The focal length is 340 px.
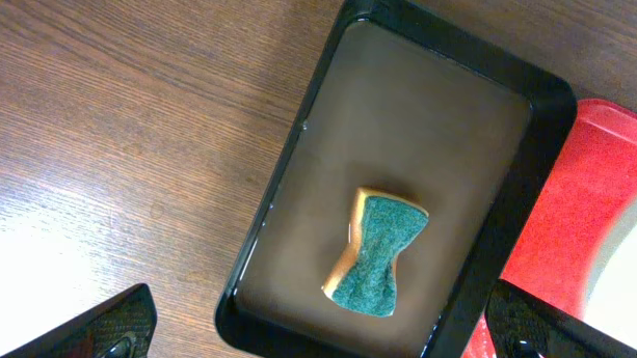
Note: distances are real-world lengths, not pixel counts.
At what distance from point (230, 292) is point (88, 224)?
0.122 m

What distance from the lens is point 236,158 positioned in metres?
0.267

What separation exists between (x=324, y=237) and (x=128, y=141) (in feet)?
0.557

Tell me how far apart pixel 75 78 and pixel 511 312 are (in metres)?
0.305

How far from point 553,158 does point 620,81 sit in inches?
4.72

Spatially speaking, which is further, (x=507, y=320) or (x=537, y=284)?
(x=537, y=284)

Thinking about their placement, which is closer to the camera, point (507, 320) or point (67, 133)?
point (507, 320)

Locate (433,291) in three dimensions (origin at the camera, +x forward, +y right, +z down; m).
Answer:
(0.286, 0.099, 0.096)

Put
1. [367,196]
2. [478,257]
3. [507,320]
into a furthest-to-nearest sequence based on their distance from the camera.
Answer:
[478,257] → [367,196] → [507,320]

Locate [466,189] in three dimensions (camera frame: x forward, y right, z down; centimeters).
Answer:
(28.0, 12.3, 0.9)

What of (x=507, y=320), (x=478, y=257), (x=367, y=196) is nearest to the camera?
(x=507, y=320)

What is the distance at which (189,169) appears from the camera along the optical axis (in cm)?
26.5

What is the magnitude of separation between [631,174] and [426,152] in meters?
0.189

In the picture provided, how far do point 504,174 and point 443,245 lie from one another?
79 millimetres

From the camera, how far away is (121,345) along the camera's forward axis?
0.081 m

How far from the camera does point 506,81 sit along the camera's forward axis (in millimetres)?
267

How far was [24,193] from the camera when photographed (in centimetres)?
25.7

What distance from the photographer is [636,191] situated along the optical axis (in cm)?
29.2

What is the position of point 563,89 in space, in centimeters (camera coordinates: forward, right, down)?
(24.0, 17.8, -6.5)

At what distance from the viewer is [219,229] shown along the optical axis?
0.271 metres

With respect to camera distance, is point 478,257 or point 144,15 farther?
point 478,257

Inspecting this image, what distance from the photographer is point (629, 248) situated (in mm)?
295

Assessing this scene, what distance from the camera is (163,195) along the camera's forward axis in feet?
0.870
